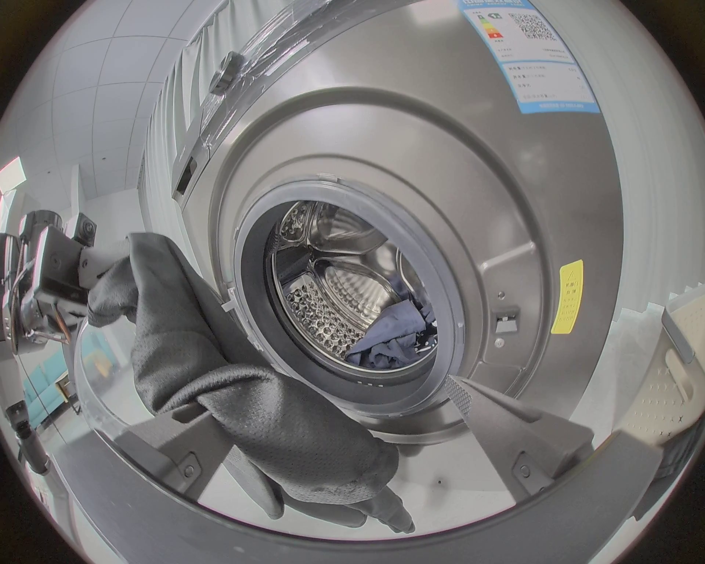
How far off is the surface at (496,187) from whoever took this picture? About 9.2 centimeters from the camera.
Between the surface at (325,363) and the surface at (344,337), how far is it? It comes to 17.3 centimeters.
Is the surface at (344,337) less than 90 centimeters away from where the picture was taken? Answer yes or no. yes
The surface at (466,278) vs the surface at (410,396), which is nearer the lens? The closer one is the surface at (466,278).
